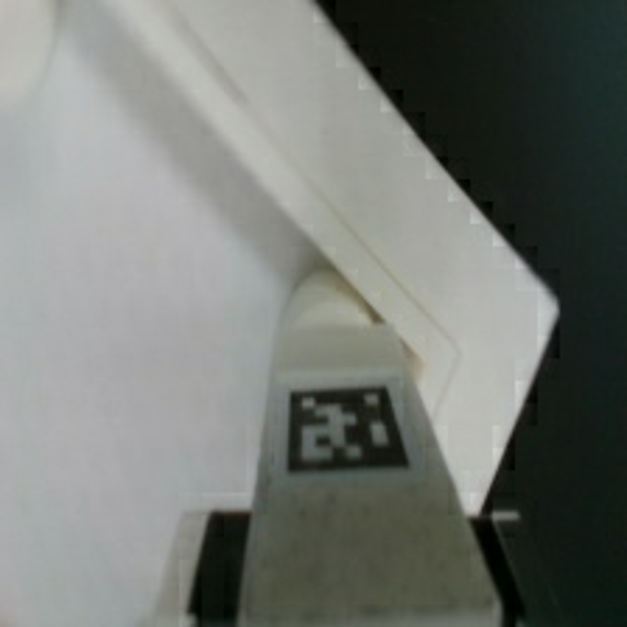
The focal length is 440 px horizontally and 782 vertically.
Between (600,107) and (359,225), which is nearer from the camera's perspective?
(359,225)

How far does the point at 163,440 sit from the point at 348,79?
0.091m

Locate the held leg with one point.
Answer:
(342, 421)

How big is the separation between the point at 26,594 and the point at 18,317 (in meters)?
0.056

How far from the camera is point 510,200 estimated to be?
0.475ft

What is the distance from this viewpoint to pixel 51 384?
14.5cm

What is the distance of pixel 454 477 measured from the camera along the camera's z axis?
0.414 ft

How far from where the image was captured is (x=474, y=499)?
5.00 inches

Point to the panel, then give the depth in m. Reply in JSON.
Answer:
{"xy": [382, 186], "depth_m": 0.115}

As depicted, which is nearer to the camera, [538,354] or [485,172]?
[538,354]

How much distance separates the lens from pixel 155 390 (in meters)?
0.147

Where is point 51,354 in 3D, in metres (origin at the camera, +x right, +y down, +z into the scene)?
(-0.086, 0.008, 0.144)

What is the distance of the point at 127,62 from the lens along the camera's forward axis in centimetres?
13.3

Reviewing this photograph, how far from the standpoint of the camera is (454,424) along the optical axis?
0.407 ft

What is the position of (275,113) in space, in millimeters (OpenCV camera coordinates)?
(-11, -28, 112)

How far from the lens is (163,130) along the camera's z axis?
13.6 cm

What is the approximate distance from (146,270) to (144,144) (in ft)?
0.073

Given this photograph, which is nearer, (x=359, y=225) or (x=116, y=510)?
(x=359, y=225)

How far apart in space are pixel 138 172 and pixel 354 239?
70 millimetres
